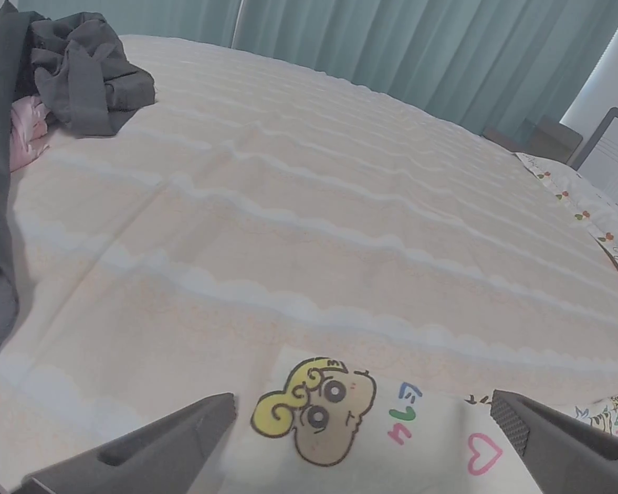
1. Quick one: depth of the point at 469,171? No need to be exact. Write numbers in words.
forty-five centimetres
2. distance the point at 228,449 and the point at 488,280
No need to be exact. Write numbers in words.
twenty-three centimetres
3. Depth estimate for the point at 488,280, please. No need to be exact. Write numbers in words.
twenty centimetres
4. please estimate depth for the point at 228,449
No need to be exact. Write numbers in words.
eight centimetres
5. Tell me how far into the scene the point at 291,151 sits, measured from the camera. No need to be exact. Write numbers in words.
twenty-nine centimetres
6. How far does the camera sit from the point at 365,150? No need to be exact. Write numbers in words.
thirty-five centimetres
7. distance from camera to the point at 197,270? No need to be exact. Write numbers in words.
fifteen centimetres
